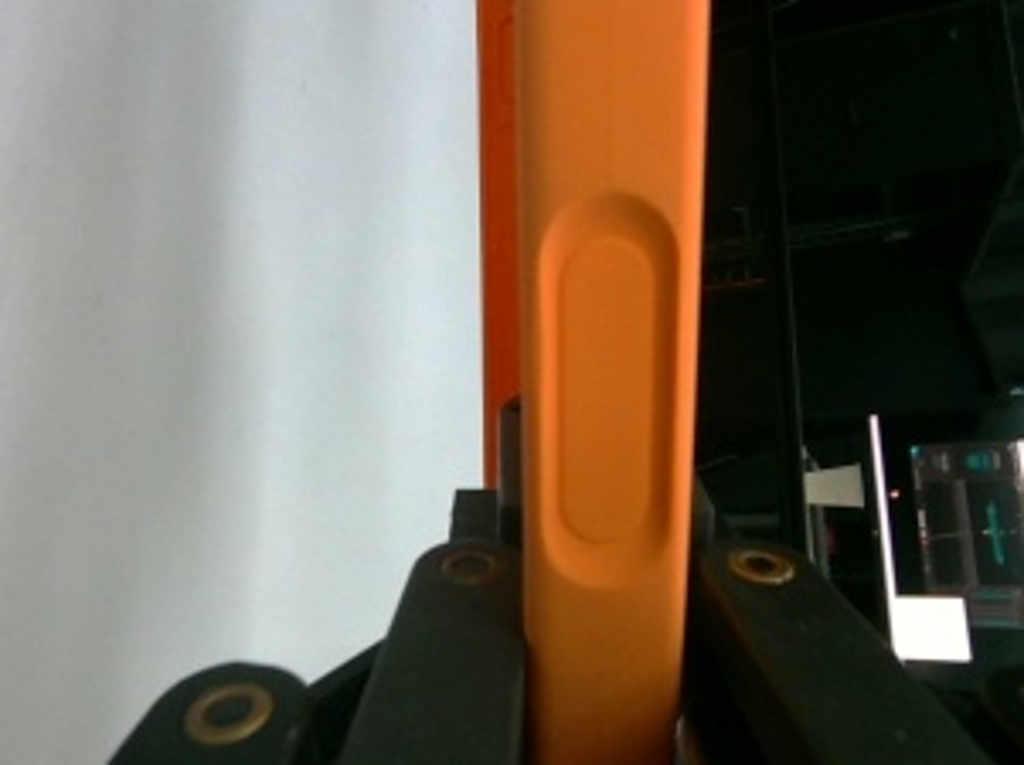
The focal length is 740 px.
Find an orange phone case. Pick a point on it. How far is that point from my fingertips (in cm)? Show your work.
Where the fingertips would meet: pixel (570, 450), depth: about 11.2 cm
Orange phone case: pixel (610, 52), depth: about 4.8 cm
Forward = object depth - fingertip depth = 4.8 - 11.2 = -6.4 cm
Right of the fingertips: about -0.2 cm
Down from the fingertips: about -3.0 cm
Total distance = sqrt(forward^2 + right^2 + down^2) = sqrt((-6.4)^2 + (-0.2)^2 + (-3.0)^2) = 7.1 cm
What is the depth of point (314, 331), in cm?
22.7
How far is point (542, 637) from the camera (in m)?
0.060
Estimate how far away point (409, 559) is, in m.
0.265
